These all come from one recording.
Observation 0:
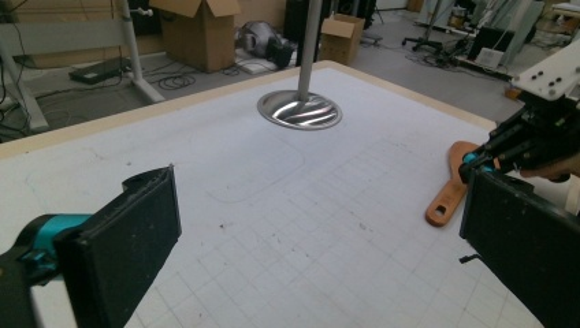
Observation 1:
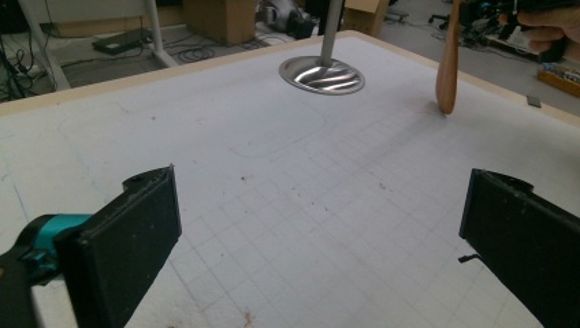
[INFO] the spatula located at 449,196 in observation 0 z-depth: 14.3 inches
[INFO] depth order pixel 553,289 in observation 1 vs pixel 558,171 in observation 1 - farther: pixel 558,171 in observation 1
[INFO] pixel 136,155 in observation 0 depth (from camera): 14.9 inches
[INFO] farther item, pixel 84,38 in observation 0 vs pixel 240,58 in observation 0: pixel 240,58 in observation 0
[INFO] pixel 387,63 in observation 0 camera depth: 123.1 inches
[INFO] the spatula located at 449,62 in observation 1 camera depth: 16.1 inches
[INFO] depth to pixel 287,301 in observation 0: 9.6 inches
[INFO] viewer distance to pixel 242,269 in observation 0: 10.4 inches
